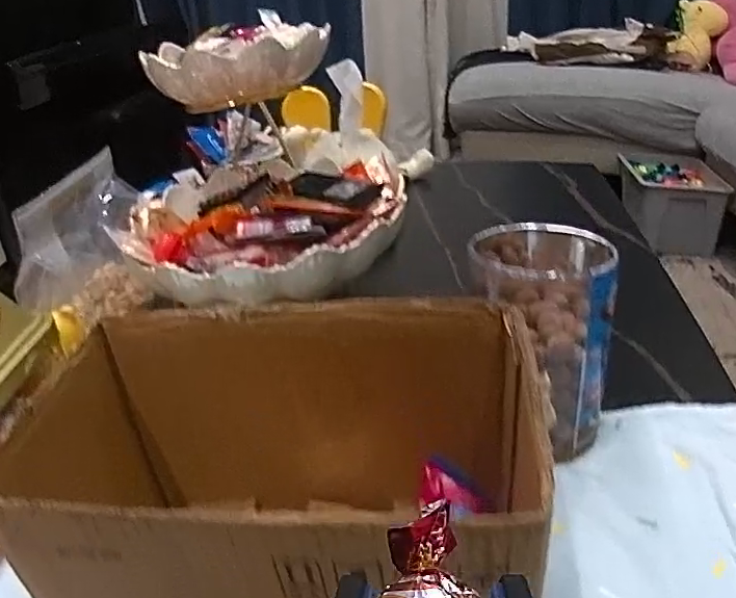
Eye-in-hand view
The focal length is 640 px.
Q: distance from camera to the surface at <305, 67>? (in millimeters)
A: 615 millimeters or so.
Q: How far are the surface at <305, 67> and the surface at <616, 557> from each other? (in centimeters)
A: The distance is about 52 centimeters.
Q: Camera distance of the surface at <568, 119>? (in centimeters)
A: 178 centimeters, roughly.
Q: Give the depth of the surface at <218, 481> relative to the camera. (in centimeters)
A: Its depth is about 39 centimeters.
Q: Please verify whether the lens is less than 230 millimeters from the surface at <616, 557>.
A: Nope.
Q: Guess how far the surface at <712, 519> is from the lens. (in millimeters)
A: Close to 347 millimeters.
